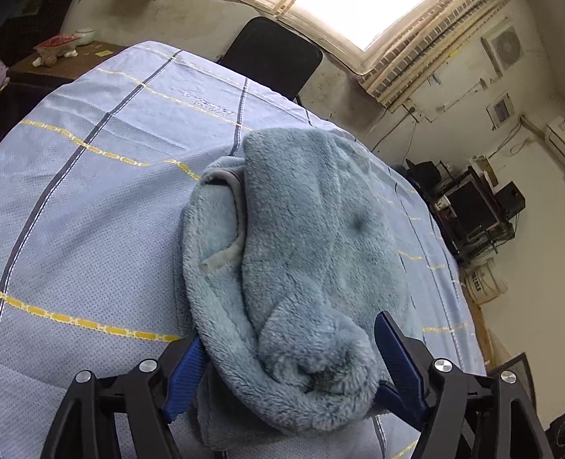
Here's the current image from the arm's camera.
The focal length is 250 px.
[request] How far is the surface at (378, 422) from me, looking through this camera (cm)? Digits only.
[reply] 17.2
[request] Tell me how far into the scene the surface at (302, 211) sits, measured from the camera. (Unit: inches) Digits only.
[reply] 4.5
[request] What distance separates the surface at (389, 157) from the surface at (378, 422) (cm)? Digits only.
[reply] 161.1
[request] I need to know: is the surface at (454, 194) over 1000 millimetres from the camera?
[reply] yes
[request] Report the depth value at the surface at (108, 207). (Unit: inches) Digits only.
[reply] 6.1
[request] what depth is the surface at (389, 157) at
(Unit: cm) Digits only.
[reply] 150.3
